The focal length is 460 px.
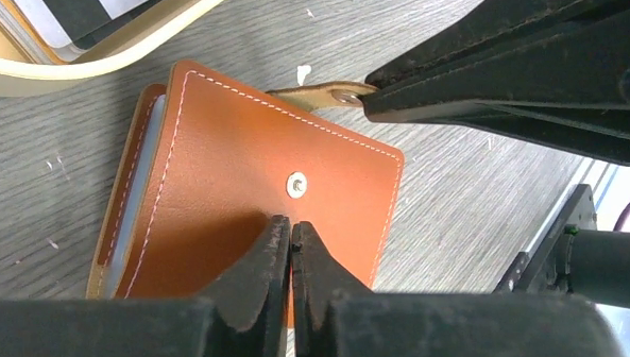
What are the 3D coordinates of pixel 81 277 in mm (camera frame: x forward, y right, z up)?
(130, -68, -29)

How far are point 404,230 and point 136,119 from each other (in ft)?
0.52

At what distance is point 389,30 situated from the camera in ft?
0.79

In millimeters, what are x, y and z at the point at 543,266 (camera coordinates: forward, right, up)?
(375, 183, -70)

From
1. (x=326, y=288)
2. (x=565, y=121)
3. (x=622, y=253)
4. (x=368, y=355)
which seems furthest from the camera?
(x=622, y=253)

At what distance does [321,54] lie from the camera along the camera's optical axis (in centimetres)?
20.3

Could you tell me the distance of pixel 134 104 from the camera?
141 mm

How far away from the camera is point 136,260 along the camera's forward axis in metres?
0.12

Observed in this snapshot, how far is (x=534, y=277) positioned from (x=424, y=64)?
0.30 metres

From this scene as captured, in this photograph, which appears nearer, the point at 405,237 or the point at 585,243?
the point at 405,237

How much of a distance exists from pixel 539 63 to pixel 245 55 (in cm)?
11.0

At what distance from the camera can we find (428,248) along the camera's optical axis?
267mm

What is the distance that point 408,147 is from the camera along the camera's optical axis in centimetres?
25.3

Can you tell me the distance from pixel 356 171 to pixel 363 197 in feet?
0.03

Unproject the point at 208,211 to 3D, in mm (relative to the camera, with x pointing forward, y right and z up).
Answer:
(131, -31, -10)

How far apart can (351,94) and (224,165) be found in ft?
0.14

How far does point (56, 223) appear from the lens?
12.5cm

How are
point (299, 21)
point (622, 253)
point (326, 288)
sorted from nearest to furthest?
point (326, 288) → point (299, 21) → point (622, 253)

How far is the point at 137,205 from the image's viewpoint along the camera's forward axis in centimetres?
13.0

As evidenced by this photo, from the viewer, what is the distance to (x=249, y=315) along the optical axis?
72 mm

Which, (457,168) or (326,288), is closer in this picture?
(326,288)

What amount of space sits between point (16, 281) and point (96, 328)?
0.354 ft

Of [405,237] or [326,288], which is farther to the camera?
[405,237]
